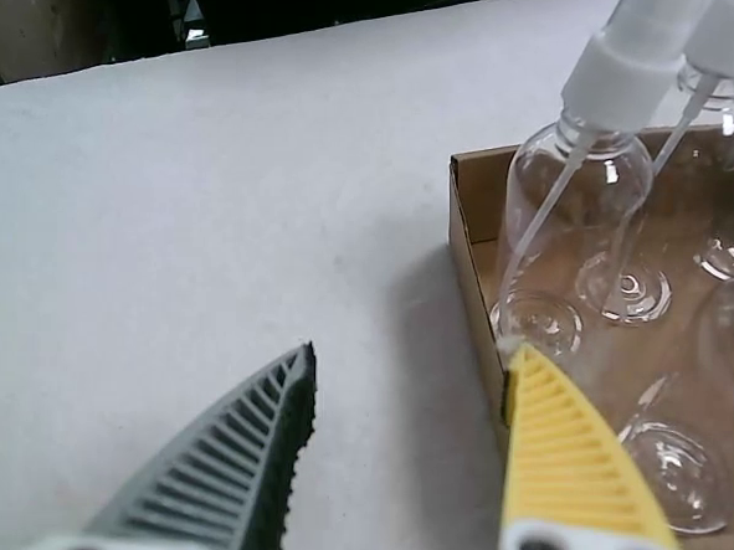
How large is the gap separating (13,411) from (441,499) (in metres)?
0.176

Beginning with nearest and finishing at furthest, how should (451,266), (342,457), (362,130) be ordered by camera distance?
(342,457), (451,266), (362,130)

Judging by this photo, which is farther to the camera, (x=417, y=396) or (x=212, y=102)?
(x=212, y=102)

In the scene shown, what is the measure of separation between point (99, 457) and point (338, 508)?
0.095 m

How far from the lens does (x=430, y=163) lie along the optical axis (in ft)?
1.009

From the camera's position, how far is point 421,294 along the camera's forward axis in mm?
251

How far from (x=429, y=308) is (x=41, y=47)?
1150 mm

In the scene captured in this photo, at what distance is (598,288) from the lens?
0.759 ft

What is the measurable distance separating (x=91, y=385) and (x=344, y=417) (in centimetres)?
10.9

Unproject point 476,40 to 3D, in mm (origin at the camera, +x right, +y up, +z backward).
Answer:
(74, 159, -383)

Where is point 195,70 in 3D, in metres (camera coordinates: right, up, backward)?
(-0.119, 0.143, -0.389)

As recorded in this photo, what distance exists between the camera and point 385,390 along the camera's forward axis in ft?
0.727

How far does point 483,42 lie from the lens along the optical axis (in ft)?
1.246

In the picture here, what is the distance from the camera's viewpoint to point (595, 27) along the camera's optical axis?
0.380 m

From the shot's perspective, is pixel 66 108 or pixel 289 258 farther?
pixel 66 108

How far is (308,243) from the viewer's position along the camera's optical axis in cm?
27.6

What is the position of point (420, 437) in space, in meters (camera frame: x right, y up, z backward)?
(0.020, -0.060, -0.209)

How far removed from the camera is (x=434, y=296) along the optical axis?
0.250 meters

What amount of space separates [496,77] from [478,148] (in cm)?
7.1

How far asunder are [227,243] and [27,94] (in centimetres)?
22.7

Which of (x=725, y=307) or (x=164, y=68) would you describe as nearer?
(x=725, y=307)

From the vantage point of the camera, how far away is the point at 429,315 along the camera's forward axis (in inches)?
9.57

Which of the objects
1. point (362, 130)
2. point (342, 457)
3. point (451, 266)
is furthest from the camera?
point (362, 130)
